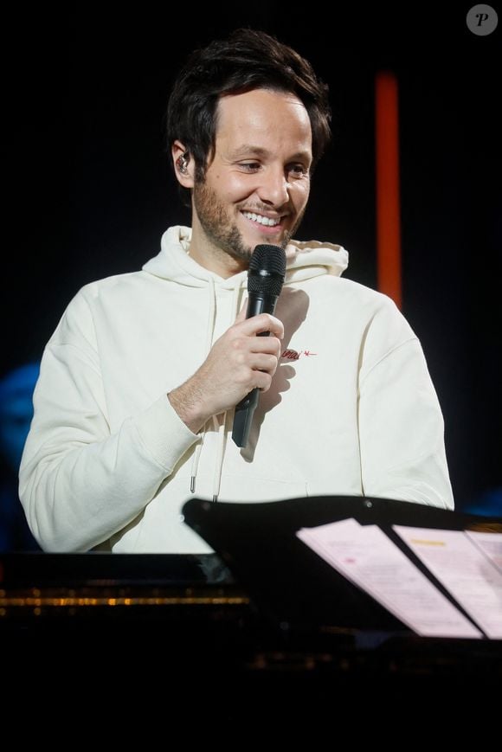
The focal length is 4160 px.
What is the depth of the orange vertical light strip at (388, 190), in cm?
619.8
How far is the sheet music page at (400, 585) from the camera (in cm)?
503.2
